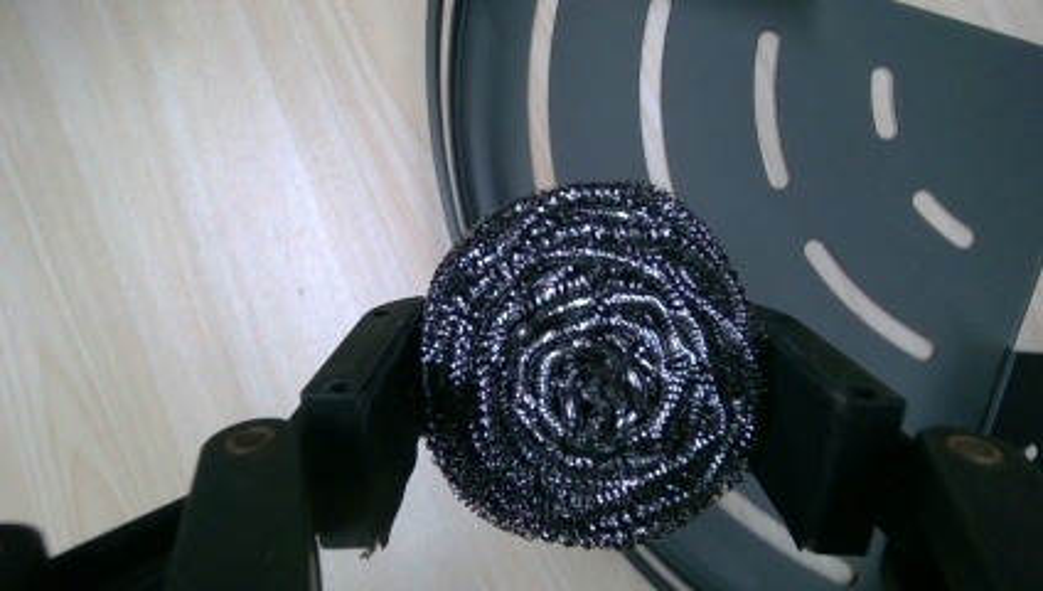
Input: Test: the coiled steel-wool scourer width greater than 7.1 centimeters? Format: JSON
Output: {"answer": false}
